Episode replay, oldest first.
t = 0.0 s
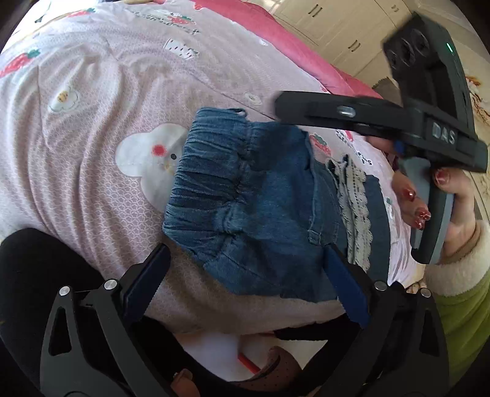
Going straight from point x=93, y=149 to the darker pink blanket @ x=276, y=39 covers seventy-seven centimetres.
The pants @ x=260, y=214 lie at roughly ten centimetres from the camera.
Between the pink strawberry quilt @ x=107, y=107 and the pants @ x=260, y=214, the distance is fifteen centimetres.
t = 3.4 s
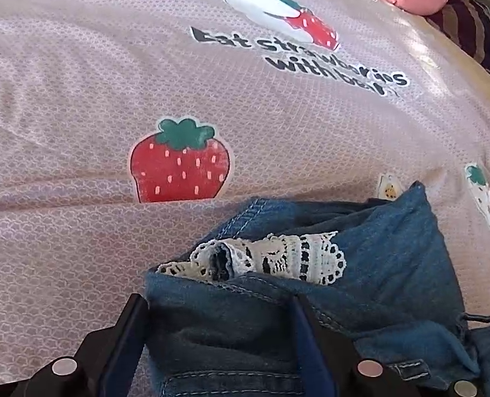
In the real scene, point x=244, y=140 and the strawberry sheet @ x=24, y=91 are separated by fifteen centimetres, point to point.
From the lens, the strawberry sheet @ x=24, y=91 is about seventeen centimetres away.
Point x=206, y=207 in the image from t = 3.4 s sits seventeen centimetres from the camera.
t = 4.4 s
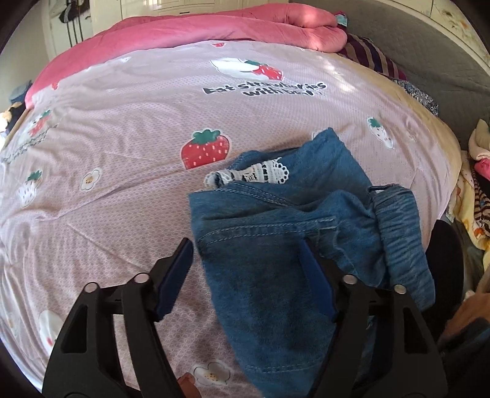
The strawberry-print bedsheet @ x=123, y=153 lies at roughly twenty centimetres from the camera.
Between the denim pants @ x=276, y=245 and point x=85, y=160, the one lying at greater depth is point x=85, y=160.
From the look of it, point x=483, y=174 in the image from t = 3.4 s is thirty-one centimetres from the camera.
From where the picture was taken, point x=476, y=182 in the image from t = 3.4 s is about twenty-nine centimetres away.
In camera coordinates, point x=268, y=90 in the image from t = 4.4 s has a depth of thirty centimetres.
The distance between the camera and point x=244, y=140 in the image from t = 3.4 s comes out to twenty-one centimetres.
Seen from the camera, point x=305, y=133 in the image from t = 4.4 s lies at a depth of twenty-three centimetres.
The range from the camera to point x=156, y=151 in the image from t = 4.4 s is twenty centimetres.
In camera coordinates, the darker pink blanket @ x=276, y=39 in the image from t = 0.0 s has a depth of fifty-five centimetres.
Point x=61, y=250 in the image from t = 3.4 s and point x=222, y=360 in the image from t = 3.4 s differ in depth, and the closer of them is point x=222, y=360 in the image from t = 3.4 s.
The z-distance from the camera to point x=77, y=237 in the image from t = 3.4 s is fourteen centimetres.
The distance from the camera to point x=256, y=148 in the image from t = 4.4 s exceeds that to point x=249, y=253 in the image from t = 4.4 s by ten centimetres.
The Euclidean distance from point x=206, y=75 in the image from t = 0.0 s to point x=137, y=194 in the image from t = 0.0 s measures twenty-one centimetres.
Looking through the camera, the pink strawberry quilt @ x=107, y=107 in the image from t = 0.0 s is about twelve centimetres away.
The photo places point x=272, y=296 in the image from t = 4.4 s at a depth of ten centimetres.
